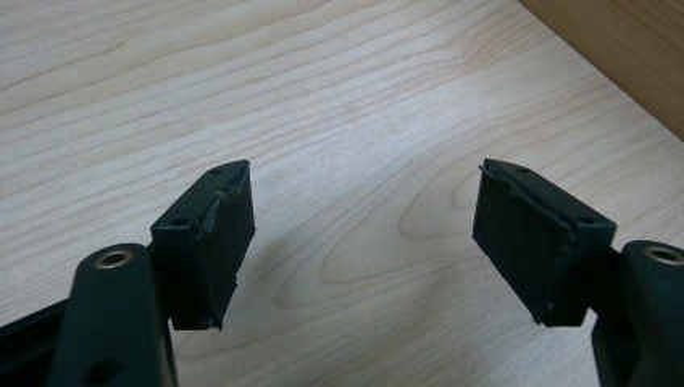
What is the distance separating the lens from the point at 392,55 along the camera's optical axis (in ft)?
0.496

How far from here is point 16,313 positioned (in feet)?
0.331

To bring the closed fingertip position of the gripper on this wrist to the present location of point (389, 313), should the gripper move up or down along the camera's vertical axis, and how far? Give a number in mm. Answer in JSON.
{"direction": "down", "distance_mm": 34}

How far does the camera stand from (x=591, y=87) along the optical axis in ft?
0.482

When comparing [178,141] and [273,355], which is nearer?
[273,355]

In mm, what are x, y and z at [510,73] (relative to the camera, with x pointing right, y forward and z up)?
(72, 149, 52)

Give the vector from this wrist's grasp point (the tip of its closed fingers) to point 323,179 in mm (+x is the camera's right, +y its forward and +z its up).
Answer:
(-16, 12, 7)

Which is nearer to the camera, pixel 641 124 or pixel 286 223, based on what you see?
pixel 286 223

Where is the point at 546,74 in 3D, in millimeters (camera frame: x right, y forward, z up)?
(87, 149, 51)

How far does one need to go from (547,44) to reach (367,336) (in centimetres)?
15.0

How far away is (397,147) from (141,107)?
0.100m

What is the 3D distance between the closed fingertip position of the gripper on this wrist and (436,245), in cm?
2.6

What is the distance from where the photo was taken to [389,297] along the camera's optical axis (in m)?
0.107

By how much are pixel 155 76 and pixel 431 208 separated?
121mm

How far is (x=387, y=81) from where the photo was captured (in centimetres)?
14.5

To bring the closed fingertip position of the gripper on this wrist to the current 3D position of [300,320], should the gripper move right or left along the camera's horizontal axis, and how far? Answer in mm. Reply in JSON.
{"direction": "left", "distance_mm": 22}

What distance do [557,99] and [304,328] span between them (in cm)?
13.3

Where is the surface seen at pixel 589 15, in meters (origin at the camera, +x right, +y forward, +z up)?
(0.103, 0.145, 0.074)

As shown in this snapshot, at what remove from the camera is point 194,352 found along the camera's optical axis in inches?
3.87

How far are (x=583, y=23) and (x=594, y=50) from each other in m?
0.013

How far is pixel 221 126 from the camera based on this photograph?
13.2 cm

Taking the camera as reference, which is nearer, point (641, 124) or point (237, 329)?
point (237, 329)

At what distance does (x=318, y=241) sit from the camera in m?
0.114

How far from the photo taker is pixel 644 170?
0.426ft
